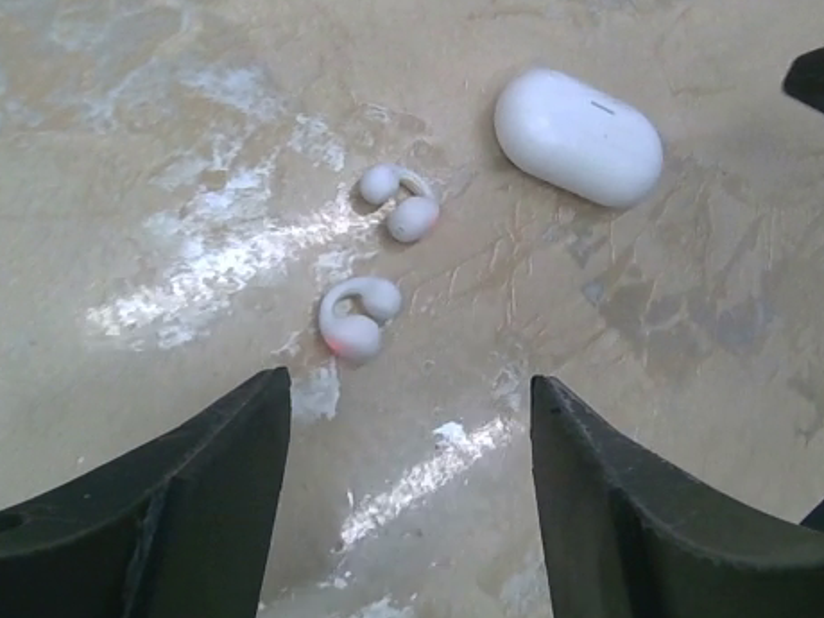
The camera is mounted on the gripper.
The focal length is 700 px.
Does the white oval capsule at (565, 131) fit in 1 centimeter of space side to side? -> no
